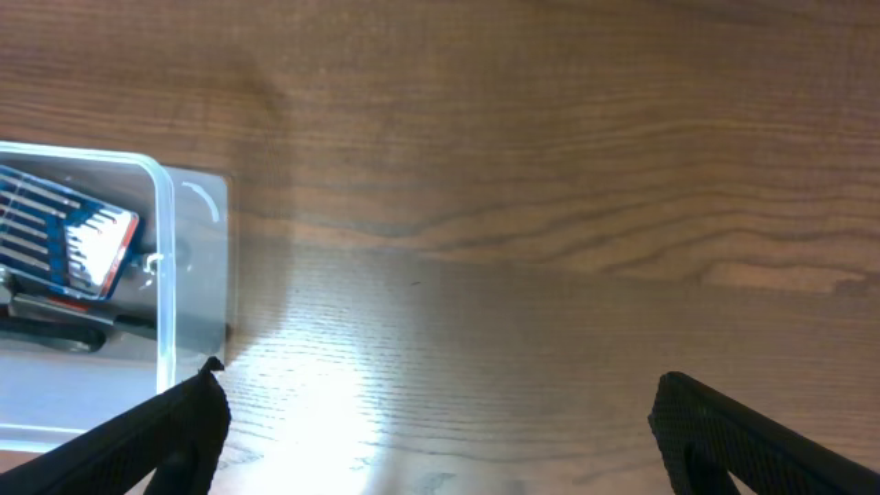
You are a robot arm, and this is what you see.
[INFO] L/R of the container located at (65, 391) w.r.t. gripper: left
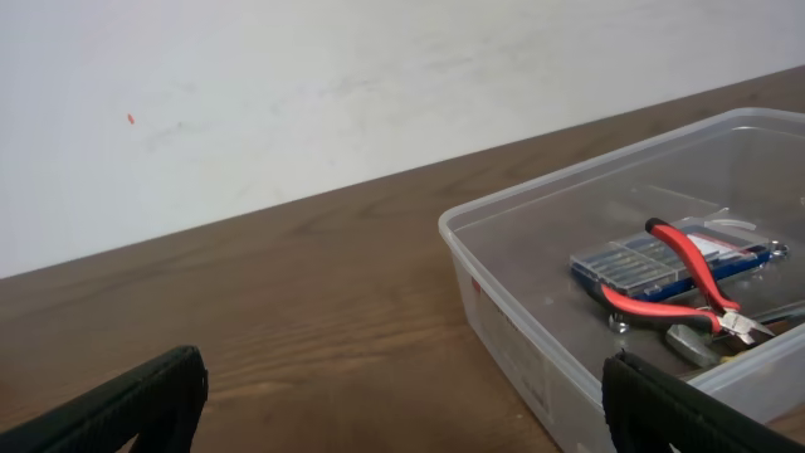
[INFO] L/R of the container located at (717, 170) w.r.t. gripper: right
